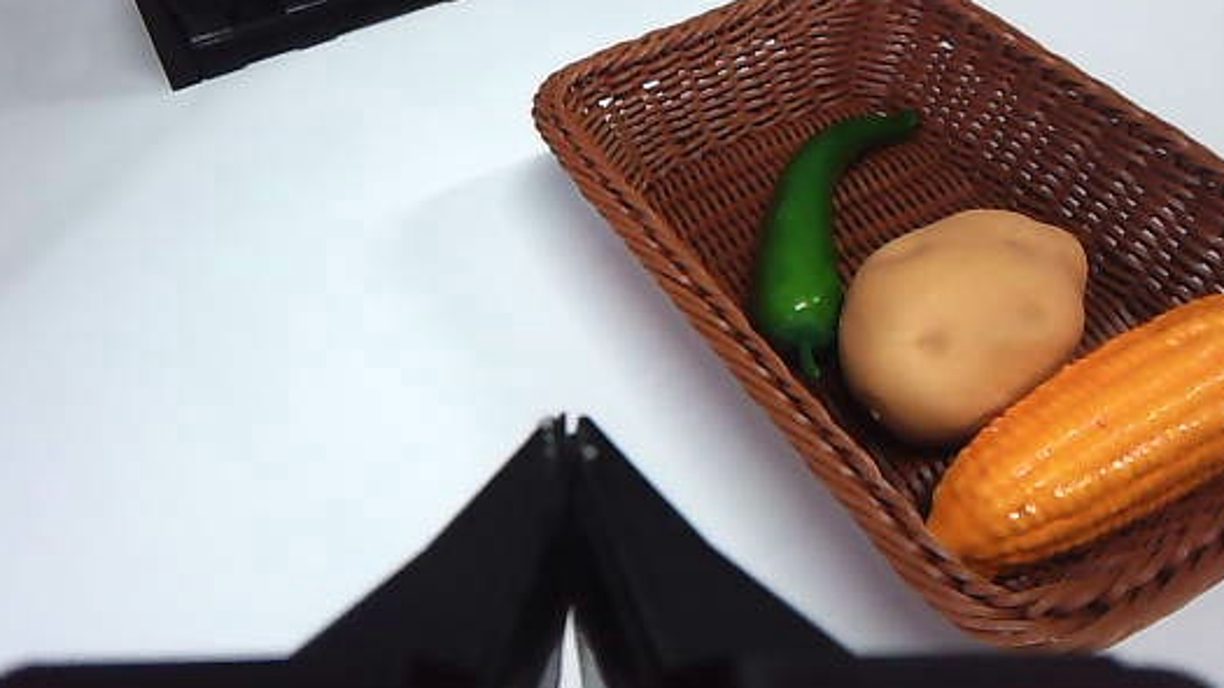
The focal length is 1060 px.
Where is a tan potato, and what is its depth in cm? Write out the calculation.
Pixel: (961, 313)
Edge pixels: (856, 395), (1066, 232)
Size in the image = √((1066 − 856)² + (395 − 232)²) = 266 px
Physical size ≈ 8.7 cm
Distance = focal length × physical size ÷ size in the image = 1060 × 8.7 ÷ 266 = 34.7 cm
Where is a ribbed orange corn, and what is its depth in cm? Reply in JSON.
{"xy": [1190, 390], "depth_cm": 30.3}
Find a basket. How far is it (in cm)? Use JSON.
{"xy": [672, 127], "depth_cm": 46.6}
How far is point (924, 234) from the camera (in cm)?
34.5
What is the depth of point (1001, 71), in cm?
43.2
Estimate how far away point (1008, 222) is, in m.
0.345
